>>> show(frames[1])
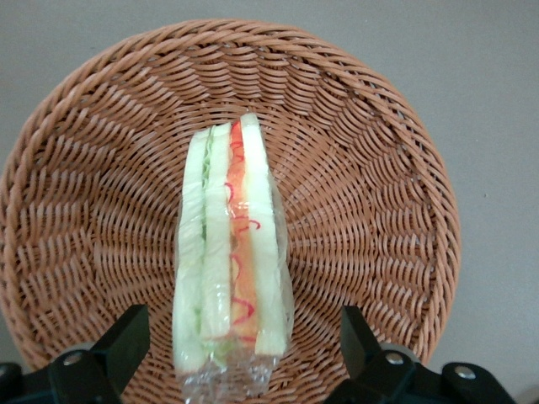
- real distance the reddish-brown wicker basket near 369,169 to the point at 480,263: 13 cm
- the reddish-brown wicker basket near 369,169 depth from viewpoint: 23 cm
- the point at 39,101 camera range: 24 cm
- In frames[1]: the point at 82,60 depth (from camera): 24 cm
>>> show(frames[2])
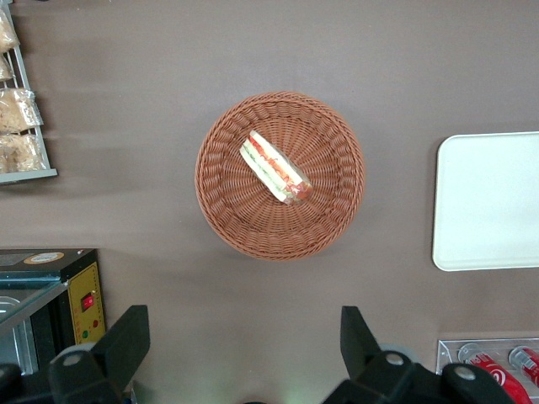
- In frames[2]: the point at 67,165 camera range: 61 cm
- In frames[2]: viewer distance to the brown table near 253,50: 57 cm
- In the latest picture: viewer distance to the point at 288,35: 57 cm
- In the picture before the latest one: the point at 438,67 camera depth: 25 cm
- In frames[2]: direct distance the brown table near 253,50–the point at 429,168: 39 cm
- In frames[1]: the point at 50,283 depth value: 22 cm
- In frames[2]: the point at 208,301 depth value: 67 cm
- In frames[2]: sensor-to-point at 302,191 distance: 50 cm
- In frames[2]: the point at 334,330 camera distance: 68 cm
